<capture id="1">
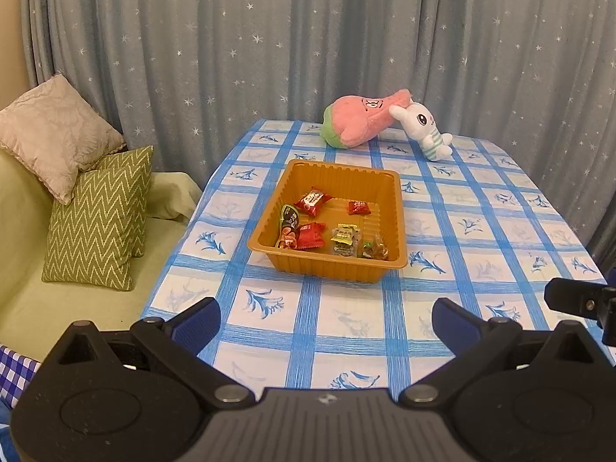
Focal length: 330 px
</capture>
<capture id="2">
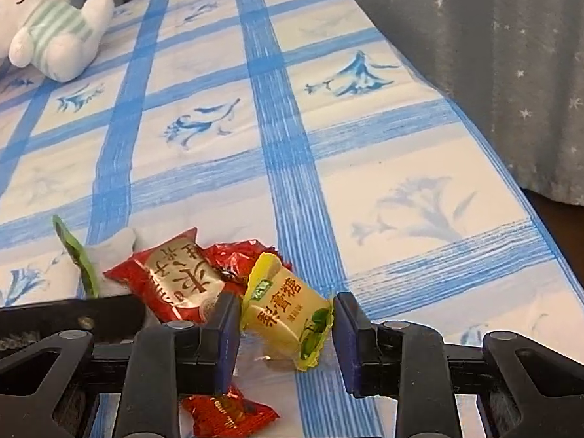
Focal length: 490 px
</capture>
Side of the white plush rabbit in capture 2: left.
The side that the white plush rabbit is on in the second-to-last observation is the right.
